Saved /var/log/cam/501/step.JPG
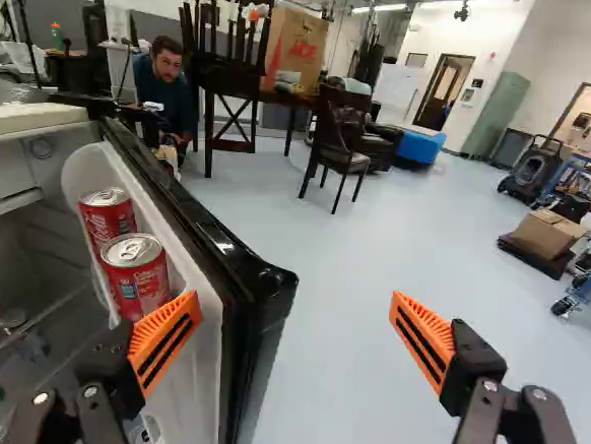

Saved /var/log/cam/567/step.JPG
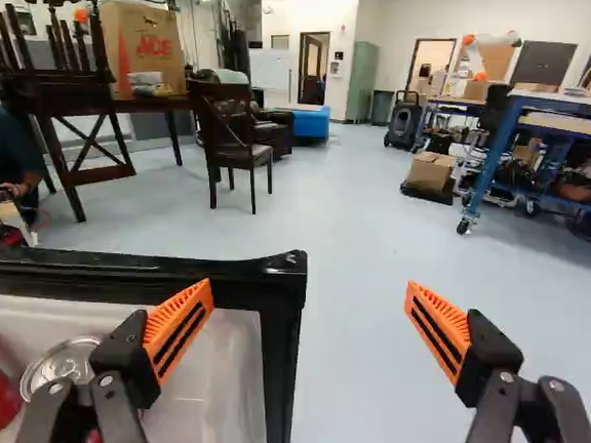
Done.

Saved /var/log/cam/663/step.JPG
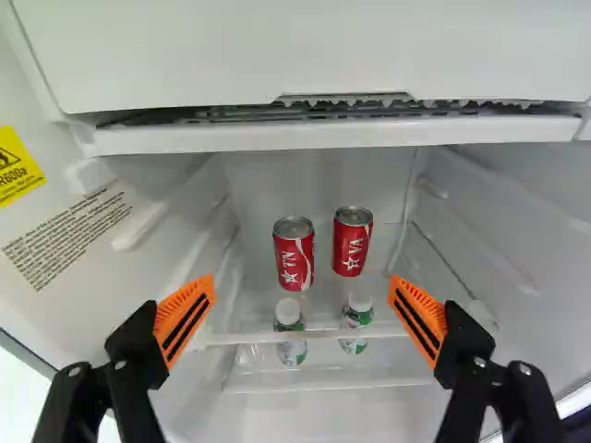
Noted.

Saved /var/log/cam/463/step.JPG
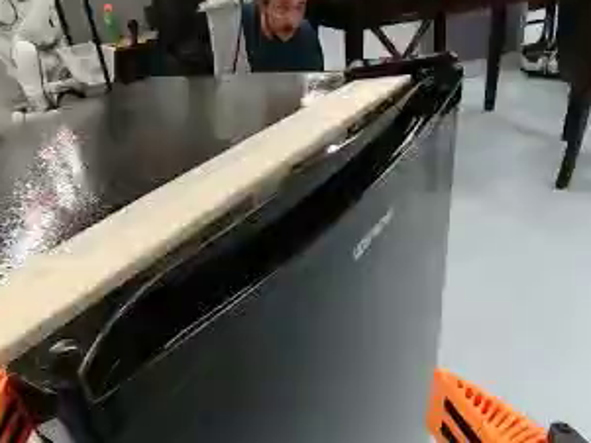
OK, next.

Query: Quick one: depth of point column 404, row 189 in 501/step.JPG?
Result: 310 cm
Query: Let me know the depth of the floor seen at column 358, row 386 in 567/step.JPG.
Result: 86 cm
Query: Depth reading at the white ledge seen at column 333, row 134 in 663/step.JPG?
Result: 15 cm
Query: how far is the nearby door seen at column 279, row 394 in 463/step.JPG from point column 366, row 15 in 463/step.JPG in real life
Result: 208 cm
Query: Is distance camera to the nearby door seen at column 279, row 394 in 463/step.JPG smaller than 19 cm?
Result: No
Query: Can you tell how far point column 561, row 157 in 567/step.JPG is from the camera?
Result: 152 cm
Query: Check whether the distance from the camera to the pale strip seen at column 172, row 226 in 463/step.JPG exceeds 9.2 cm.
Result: Yes
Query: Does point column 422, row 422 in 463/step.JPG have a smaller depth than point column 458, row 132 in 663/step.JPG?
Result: No
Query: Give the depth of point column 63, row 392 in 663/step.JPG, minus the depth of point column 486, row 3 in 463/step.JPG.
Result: -213 cm
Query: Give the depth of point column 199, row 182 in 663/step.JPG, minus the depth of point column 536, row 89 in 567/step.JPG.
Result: -121 cm
